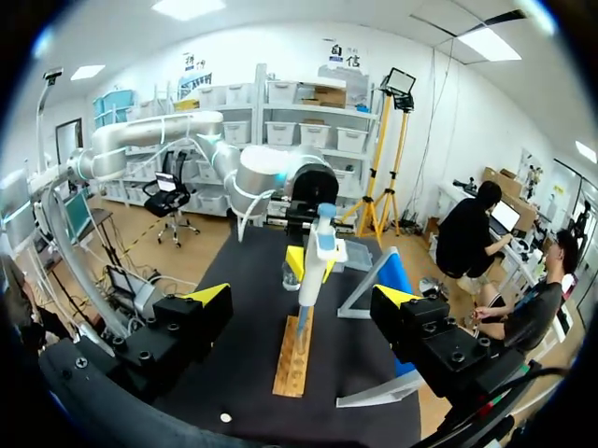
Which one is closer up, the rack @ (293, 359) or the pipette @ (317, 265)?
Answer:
The pipette, it seems.
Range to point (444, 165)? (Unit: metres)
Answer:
Its depth is about 2.178 metres.
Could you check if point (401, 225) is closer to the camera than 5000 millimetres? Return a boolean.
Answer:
true
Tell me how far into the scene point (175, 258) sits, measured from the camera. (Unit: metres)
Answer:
Roughly 1.672 metres.
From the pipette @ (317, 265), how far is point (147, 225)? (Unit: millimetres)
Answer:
roughly 2843 millimetres
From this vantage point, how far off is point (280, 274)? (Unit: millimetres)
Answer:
Its depth is about 679 millimetres.
